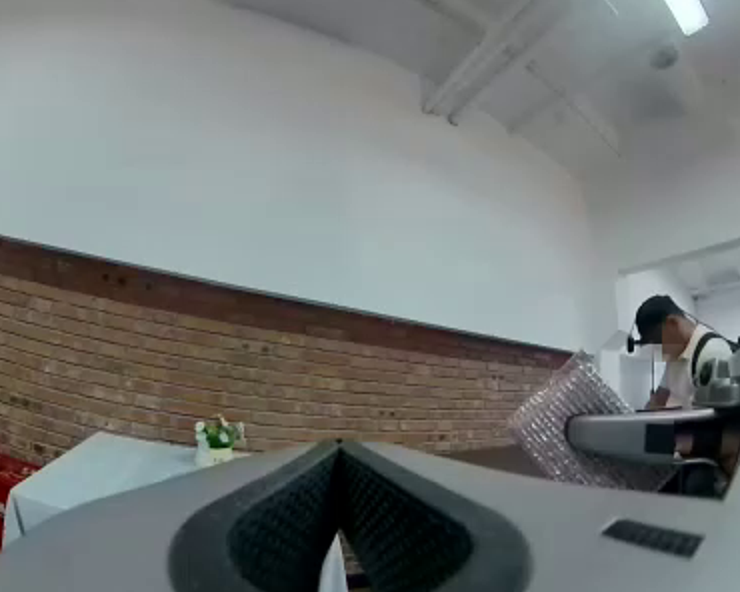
Operator: Is the surface at column 171, row 315 less than 60 cm away from where the picture was taken? Answer yes or no.
Robot: No
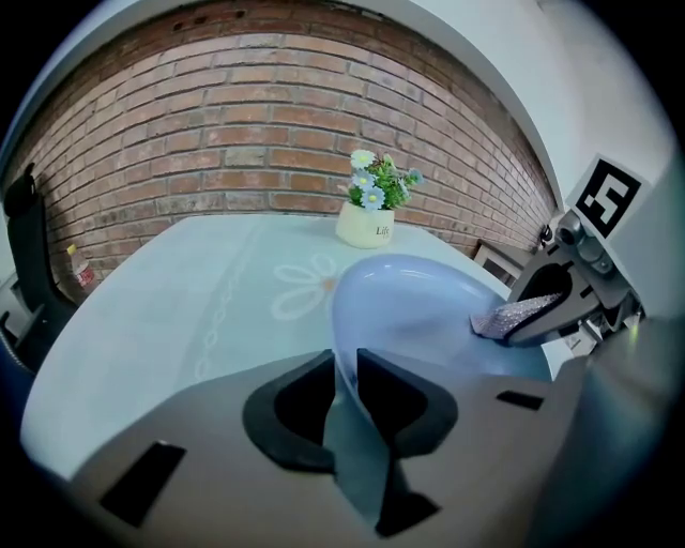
Operator: Is the surface at column 322, row 239 less than 66 cm away from where the picture was taken? Answer yes or no.
Robot: Yes
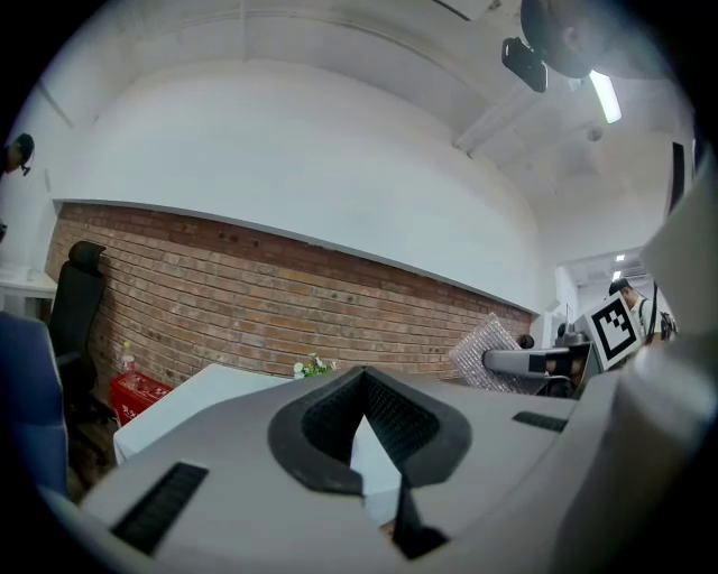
Operator: Is the surface at column 311, row 169 less than 100 cm away from where the picture was taken? Answer yes or no.
Robot: Yes
